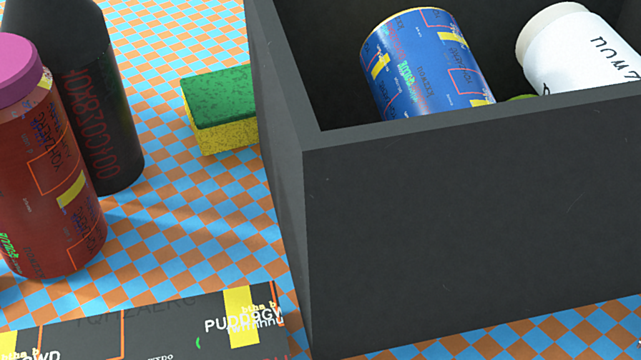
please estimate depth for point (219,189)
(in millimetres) I'd estimate 493 millimetres.
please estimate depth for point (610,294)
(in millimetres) I'd estimate 407 millimetres.
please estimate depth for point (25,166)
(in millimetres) I'd estimate 365 millimetres.
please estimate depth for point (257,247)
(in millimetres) I'd estimate 450 millimetres.
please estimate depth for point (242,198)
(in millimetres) I'd estimate 486 millimetres.
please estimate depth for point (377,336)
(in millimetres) I'd estimate 377 millimetres.
